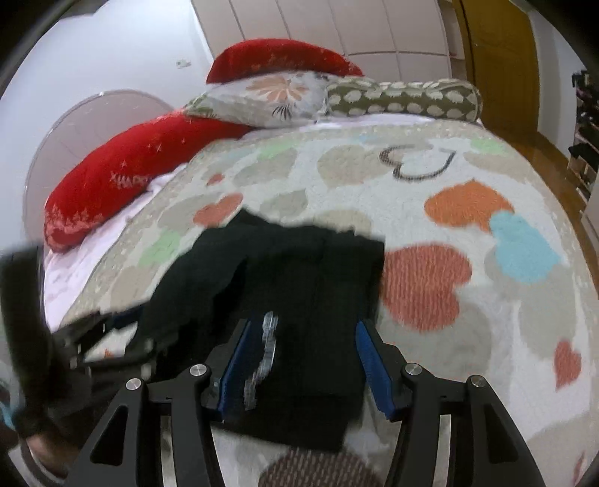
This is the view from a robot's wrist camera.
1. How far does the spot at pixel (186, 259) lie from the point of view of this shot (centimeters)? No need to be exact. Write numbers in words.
Twenty centimetres.
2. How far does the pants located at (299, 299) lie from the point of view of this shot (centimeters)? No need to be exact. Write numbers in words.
Fifteen centimetres.
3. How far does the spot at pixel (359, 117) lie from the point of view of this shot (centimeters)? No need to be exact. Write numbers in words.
Forty-eight centimetres.
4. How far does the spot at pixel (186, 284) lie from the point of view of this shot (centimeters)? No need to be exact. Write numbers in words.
Eighteen centimetres.
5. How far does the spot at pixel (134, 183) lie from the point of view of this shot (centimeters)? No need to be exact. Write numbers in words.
Fifty-six centimetres.
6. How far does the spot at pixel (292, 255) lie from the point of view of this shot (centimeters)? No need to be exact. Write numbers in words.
Sixteen centimetres.
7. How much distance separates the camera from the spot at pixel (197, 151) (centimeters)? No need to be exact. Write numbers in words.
Sixty centimetres.
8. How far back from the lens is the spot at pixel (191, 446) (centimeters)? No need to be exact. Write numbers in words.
Four centimetres.
